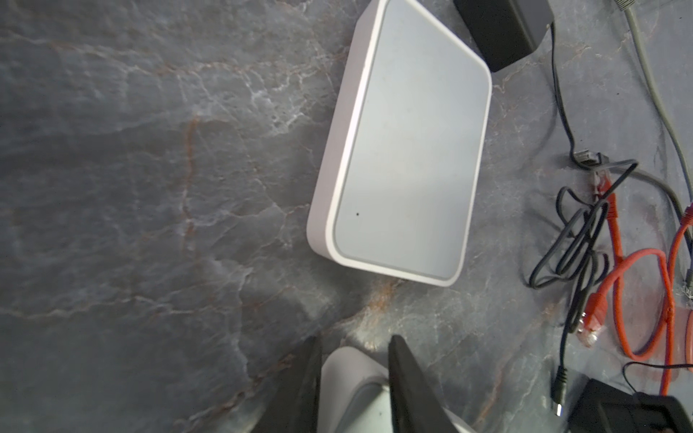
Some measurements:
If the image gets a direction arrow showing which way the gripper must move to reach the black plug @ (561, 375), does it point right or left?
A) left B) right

B

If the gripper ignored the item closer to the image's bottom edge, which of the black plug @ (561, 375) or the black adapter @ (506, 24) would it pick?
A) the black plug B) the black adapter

B

